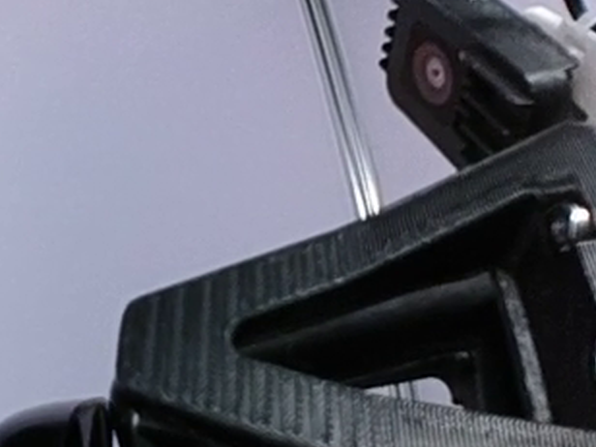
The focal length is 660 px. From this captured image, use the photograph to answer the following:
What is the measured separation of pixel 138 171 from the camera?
744 mm

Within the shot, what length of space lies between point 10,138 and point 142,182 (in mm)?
161

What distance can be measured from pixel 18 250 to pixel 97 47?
277 mm

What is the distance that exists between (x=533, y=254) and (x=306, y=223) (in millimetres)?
798

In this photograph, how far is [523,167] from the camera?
0.307 ft

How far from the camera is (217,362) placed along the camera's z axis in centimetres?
7.9

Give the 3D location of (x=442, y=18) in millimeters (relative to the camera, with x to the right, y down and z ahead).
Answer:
(34, -47, 145)

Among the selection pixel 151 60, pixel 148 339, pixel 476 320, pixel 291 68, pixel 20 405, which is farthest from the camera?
pixel 291 68

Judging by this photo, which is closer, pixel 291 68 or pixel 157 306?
pixel 157 306

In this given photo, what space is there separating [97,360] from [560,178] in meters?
0.631

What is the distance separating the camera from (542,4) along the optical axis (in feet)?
2.378

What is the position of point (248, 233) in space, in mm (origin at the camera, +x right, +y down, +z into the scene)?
(-62, 12, 824)

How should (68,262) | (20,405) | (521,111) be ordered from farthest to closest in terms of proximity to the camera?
(68,262), (20,405), (521,111)

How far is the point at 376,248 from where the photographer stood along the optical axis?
8.9cm

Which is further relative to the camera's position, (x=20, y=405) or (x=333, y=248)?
(x=20, y=405)

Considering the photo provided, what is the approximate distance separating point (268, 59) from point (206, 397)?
892 millimetres

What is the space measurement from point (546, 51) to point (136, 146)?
66.4 centimetres

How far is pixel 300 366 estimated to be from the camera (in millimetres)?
99

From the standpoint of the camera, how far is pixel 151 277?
2.360 feet

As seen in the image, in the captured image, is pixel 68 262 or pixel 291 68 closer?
pixel 68 262

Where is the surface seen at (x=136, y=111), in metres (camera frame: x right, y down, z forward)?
(-0.190, -0.136, 0.766)

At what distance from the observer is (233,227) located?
0.812m

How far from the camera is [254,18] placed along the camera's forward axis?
93.8 cm
